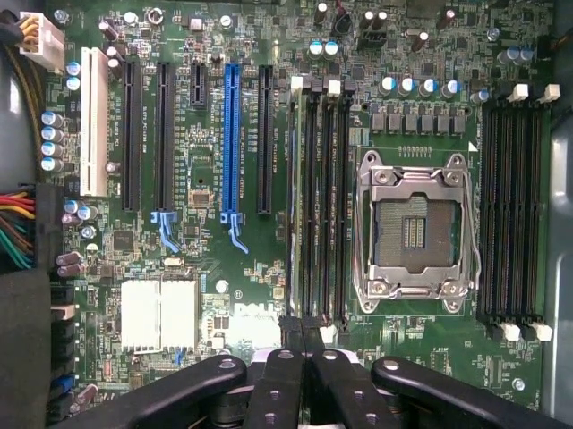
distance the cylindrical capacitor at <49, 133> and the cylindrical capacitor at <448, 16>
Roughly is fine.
250 millimetres
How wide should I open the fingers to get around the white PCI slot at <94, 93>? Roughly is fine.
15 millimetres
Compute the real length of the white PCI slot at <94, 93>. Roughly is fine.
86 millimetres
